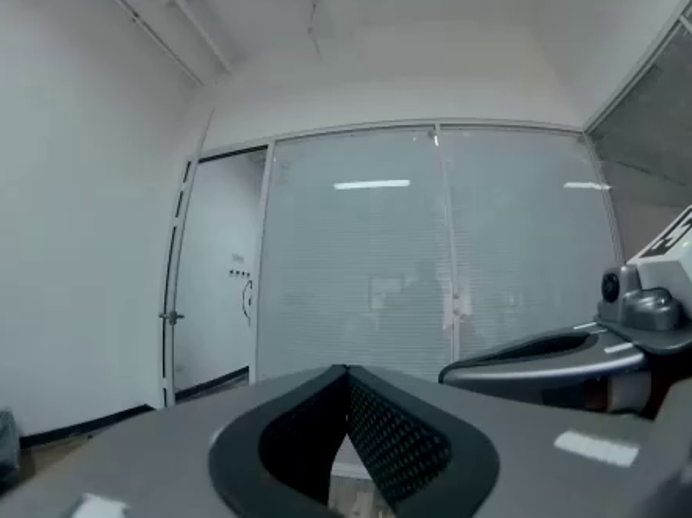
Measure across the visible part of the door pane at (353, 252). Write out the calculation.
Actual span ≈ 110.5 cm
Edges: (263, 252), (446, 252)
Apparent span = 446 - 263 = 183 px
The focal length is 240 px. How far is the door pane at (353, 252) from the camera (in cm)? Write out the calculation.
Distance from the camera = focal length * actual span / apparent span = 240 * 110.5 / 183 = 144.9 cm
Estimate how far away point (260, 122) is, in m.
1.630
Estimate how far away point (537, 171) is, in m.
1.209
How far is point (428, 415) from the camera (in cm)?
6.5
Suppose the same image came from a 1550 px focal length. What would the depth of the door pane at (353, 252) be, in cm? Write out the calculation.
Distance from the camera = focal length * actual span / apparent span = 1550 * 110.5 / 183 = 935.9 cm
